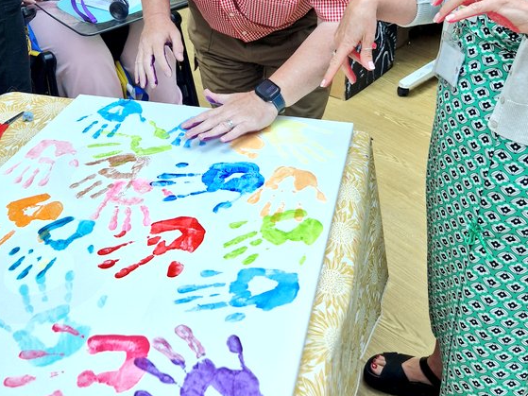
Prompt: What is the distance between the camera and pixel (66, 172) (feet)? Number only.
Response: 4.9

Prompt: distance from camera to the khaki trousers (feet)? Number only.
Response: 6.2

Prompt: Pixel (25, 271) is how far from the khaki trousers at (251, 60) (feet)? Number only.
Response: 2.6

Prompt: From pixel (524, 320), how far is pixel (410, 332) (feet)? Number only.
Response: 1.8

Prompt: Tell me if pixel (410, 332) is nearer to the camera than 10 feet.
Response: yes

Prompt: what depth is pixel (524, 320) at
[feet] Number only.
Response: 4.8

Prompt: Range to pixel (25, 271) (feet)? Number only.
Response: 4.2

